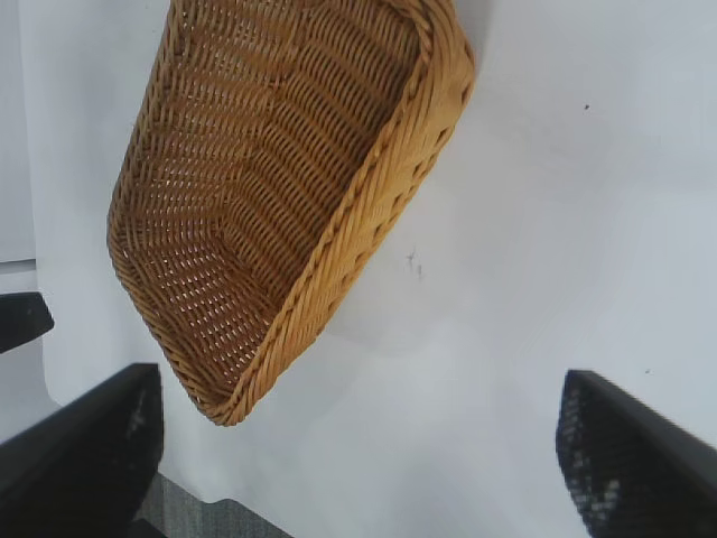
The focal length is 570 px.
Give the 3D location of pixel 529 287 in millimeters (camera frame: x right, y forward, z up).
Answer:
(87, 299, -16)

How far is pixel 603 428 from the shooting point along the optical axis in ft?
0.34

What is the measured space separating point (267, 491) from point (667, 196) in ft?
1.16

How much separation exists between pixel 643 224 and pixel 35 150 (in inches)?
25.12

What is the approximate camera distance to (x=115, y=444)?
3.91 inches

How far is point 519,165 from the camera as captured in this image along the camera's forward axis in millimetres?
297

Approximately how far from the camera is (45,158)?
2.090ft

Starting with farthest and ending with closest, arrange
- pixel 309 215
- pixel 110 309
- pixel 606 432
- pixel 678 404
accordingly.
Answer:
pixel 110 309 → pixel 309 215 → pixel 678 404 → pixel 606 432

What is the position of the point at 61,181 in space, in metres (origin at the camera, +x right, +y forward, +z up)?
(-0.321, 0.618, 0.080)

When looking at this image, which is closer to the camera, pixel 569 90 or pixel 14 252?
pixel 569 90

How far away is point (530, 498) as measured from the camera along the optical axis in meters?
0.31

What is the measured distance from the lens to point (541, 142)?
28.9 centimetres

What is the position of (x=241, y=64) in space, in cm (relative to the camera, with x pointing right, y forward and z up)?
(-7.8, 37.3, 12.4)

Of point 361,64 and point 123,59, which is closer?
point 361,64

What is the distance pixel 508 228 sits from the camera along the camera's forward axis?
30.4 centimetres

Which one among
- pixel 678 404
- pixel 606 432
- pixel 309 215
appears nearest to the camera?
pixel 606 432

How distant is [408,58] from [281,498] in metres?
0.33

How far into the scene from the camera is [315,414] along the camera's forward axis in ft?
1.33

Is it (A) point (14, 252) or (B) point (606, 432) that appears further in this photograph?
(A) point (14, 252)

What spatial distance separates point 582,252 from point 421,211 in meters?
0.09

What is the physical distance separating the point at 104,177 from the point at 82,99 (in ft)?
0.28

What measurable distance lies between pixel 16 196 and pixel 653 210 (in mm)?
666

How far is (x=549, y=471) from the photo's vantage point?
300 mm
